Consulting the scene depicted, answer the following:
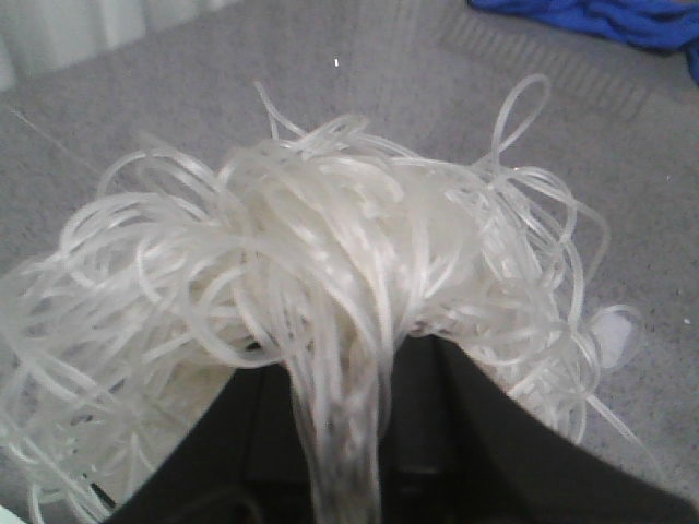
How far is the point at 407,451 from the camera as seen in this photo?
0.260 feet

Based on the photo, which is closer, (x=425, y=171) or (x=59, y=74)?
(x=425, y=171)

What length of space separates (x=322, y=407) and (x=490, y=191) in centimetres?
8.7

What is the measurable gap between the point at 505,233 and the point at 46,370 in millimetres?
130

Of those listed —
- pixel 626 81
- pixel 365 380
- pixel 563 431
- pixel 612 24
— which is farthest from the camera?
pixel 612 24

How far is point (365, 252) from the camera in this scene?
0.103 meters

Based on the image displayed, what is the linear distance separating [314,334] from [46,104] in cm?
45.4

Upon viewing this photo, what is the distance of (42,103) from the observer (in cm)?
45.4

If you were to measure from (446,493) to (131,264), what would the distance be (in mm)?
89

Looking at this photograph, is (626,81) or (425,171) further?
(626,81)

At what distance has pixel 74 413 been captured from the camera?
0.517 ft

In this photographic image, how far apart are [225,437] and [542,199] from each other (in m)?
0.427

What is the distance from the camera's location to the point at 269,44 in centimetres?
57.3

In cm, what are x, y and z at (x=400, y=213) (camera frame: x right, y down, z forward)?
(1.1, -0.5, 11.8)

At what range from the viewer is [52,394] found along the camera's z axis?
0.514 feet

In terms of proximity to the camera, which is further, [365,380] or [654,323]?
[654,323]

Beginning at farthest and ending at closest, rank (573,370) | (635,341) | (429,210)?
(635,341)
(573,370)
(429,210)

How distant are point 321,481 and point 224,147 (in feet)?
1.281

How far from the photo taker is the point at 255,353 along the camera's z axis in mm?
100

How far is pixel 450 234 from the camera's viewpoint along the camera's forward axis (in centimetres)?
12.2

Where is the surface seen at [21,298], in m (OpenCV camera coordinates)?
(-0.108, 0.020, 0.177)

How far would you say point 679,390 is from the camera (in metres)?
0.347

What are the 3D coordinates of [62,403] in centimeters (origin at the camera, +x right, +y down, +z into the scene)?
(-8.5, 4.9, 16.0)
